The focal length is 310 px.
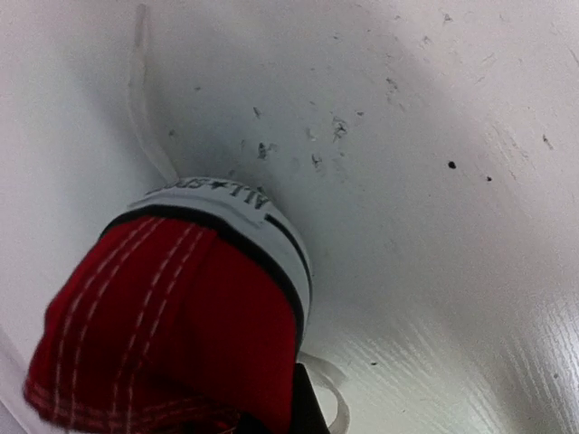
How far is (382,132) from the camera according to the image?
0.289 ft

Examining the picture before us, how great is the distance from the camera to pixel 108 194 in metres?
0.126

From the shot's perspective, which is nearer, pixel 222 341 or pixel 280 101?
pixel 222 341

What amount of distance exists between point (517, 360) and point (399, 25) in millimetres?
133

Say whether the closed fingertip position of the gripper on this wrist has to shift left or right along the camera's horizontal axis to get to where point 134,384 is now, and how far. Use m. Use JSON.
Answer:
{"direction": "left", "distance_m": 0.031}

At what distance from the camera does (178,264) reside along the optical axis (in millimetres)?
65

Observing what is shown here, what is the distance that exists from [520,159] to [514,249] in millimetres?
30

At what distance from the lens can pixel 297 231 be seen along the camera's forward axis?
0.337 ft

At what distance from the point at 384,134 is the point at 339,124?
1.4 centimetres

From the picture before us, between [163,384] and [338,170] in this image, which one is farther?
[338,170]

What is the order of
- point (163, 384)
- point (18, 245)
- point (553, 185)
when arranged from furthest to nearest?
point (18, 245) → point (553, 185) → point (163, 384)

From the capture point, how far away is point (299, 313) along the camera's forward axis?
0.293 feet

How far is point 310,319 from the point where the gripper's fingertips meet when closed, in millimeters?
25

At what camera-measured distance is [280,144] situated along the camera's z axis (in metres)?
0.098

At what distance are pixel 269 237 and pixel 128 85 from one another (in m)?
0.086

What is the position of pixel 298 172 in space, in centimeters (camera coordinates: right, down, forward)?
(0.5, -1.5, 9.9)

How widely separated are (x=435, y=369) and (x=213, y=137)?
123 millimetres

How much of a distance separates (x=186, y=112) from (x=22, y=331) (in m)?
0.290

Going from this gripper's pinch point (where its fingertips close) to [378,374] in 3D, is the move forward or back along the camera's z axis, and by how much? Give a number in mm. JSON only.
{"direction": "forward", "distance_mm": 19}

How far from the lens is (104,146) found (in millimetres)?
120

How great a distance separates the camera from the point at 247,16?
0.088 meters

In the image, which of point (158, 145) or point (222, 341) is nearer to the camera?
point (222, 341)

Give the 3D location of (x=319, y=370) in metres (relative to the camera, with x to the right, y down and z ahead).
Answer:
(0.015, 0.064, 0.120)

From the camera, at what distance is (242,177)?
0.105 metres

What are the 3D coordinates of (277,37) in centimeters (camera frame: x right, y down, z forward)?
(-0.2, -5.7, 8.8)

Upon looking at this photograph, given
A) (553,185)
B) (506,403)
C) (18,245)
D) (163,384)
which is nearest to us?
(163,384)

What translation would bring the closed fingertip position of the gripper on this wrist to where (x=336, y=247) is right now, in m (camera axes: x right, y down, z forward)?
(0.016, -0.041, 0.009)
